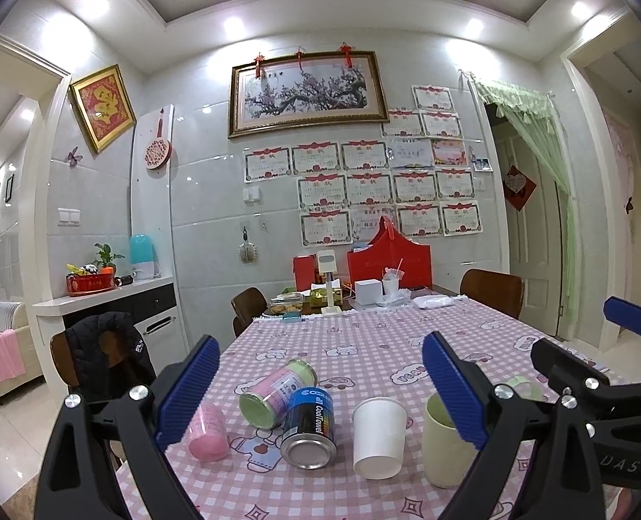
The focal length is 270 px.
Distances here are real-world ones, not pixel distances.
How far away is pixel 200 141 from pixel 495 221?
6.457ft

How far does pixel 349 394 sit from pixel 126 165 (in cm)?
195.5

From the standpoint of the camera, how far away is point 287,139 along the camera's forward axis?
145.8cm

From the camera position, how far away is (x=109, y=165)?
124.9 centimetres

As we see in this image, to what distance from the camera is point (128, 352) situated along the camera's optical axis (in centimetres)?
82.1

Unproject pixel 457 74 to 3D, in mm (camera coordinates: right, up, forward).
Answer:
(985, 1344, 1382)

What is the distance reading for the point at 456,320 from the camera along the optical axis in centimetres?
72.2

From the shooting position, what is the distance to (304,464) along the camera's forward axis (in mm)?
244

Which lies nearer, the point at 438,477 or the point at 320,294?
the point at 438,477

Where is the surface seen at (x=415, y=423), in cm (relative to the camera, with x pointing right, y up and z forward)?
(13.9, -23.7, 31.8)

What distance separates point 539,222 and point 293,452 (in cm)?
253.5

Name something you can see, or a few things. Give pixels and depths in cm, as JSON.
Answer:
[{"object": "blue can", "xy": [309, 427], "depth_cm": 26.0}, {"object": "white paper cup", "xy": [378, 438], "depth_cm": 23.8}, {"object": "pink-green can", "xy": [276, 390], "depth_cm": 35.6}, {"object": "green cup", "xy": [442, 449], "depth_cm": 17.9}, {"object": "pink cup", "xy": [207, 433], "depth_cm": 25.9}]

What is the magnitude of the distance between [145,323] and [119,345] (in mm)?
398

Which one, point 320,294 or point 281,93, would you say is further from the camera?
point 281,93

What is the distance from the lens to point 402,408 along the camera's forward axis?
286mm

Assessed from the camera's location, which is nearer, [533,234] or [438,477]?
[438,477]

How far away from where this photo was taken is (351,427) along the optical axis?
13.16 inches

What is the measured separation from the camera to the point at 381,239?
1.264m
